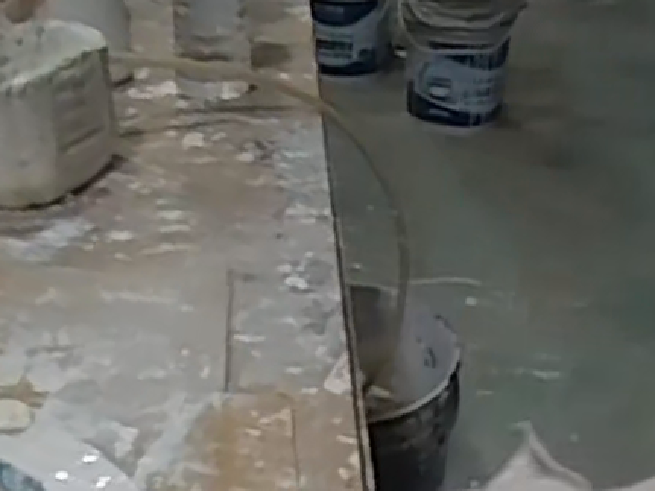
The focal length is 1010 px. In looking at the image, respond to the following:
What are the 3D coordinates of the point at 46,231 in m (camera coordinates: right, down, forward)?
(-0.163, -0.009, 0.612)

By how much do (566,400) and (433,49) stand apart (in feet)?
4.195

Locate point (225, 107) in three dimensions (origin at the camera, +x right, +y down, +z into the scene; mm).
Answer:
(-78, -107, 788)

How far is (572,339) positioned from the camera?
2086 millimetres

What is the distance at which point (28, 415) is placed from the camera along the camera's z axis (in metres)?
0.455

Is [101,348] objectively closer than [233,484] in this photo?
No

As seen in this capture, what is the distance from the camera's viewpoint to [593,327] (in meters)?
2.074

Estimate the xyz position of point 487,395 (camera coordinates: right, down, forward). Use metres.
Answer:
(0.281, 0.263, 1.772)

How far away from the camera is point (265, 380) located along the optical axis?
0.489 meters

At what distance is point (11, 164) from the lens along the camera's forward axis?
0.619m

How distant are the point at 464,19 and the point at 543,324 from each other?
102.3 cm

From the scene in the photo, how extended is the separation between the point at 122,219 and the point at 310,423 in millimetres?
222

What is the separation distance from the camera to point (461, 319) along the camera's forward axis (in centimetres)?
211.8

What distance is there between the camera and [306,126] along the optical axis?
75.5 centimetres

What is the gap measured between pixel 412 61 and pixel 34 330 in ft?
7.903

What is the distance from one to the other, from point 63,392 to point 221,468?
91mm

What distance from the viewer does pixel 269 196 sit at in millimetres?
645

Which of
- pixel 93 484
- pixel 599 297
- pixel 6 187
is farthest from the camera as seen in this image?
pixel 599 297

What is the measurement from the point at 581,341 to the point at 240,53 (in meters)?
1.472

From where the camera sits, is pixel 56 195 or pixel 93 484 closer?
pixel 93 484

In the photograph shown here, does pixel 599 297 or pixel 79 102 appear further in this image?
pixel 599 297

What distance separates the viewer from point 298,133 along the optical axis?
29.34 inches

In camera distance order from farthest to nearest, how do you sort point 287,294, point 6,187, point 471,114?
point 471,114
point 6,187
point 287,294
